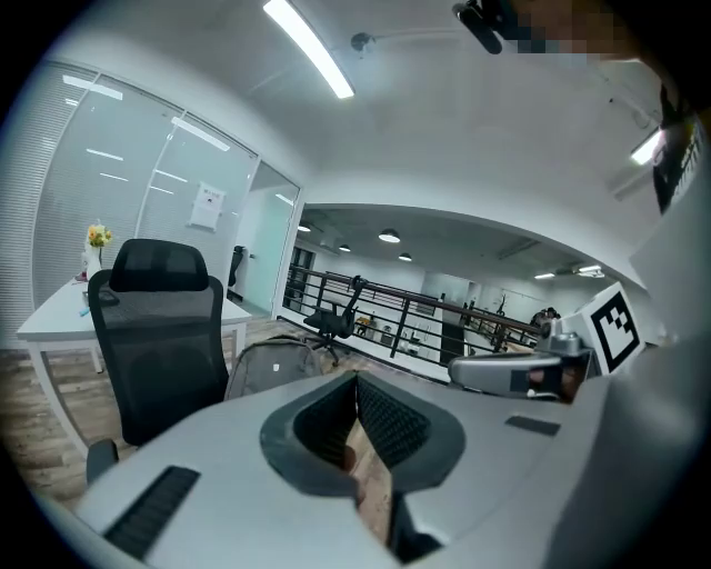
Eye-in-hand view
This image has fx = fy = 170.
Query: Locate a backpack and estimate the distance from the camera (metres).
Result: (268, 368), 0.48 metres
